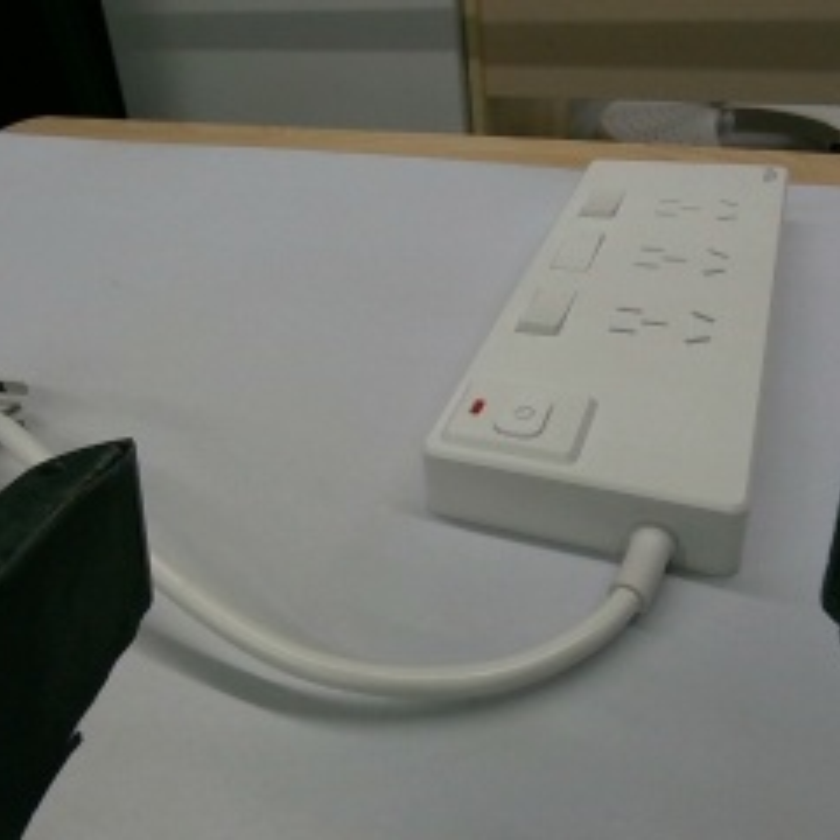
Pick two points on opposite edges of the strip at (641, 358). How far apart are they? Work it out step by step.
Actual size ≈ 8.4 cm
Opposite edges: (486, 336), (760, 375)
Size in pixels = √((760 − 486)² + (375 − 336)²) = 277 px
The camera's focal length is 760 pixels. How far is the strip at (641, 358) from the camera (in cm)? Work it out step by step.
Depth = focal length × actual size / size in pixels = 760 × 8.4 / 277 = 23.0 cm
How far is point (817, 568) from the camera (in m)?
0.194
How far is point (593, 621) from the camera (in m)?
0.182
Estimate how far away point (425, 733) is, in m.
0.172
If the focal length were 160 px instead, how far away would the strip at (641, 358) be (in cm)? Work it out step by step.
Depth = focal length × actual size / size in pixels = 160 × 8.4 / 277 = 4.9 cm
